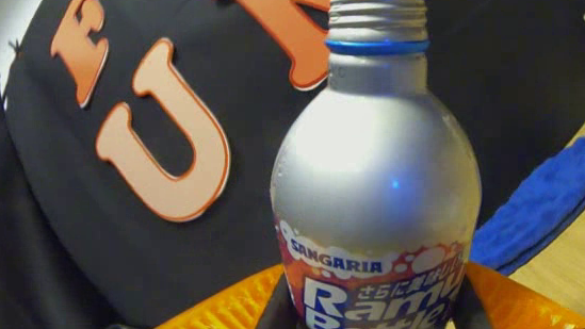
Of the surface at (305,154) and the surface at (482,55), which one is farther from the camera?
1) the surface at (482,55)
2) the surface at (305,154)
1) the surface at (482,55)
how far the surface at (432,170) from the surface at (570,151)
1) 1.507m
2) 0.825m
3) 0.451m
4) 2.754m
3) 0.451m
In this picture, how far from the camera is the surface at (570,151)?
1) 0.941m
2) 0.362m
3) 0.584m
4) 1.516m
2) 0.362m
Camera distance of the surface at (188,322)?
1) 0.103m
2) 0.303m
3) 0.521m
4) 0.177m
1) 0.103m
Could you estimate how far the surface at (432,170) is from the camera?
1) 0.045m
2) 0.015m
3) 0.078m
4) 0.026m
3) 0.078m
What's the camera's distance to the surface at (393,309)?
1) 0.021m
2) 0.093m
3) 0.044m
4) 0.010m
2) 0.093m
